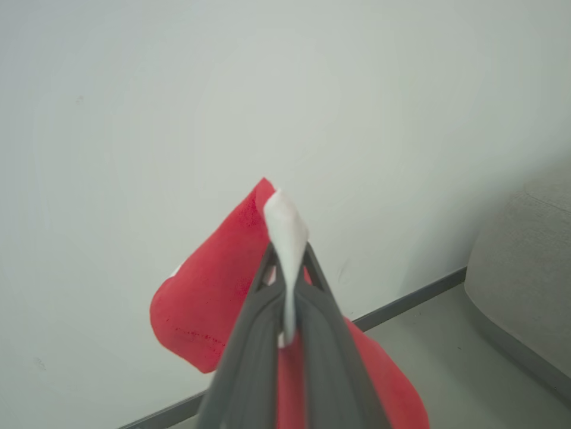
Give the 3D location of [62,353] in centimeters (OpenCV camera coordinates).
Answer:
(-27.6, 17.1, 35.8)

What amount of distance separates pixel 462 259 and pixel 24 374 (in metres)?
0.774

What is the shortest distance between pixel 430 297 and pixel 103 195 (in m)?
0.646

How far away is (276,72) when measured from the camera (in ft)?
1.034

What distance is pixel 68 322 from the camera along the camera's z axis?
34.5 centimetres

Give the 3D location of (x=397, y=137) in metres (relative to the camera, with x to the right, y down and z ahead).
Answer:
(0.164, -0.112, 0.417)

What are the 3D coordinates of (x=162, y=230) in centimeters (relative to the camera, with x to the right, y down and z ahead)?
(-14.4, 1.9, 34.3)

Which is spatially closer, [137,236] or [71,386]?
[137,236]

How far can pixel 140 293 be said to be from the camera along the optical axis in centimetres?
36.6

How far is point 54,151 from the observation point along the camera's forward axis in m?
0.270

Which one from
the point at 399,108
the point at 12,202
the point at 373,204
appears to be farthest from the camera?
the point at 373,204

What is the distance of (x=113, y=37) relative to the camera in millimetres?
250

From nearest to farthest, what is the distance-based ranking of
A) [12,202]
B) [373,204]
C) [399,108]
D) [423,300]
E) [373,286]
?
[12,202]
[399,108]
[373,204]
[373,286]
[423,300]

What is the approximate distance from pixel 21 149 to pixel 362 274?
1.603 feet

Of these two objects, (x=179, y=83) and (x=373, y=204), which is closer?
(x=179, y=83)

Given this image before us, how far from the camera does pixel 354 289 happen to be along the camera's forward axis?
0.526m

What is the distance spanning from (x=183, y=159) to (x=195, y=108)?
56 mm

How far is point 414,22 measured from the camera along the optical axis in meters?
0.348

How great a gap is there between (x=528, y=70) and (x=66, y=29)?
0.644 m

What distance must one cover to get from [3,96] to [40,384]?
1.142ft

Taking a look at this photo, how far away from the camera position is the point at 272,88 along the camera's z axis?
0.321 m

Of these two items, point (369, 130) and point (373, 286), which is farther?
point (373, 286)

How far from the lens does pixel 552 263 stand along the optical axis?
352mm
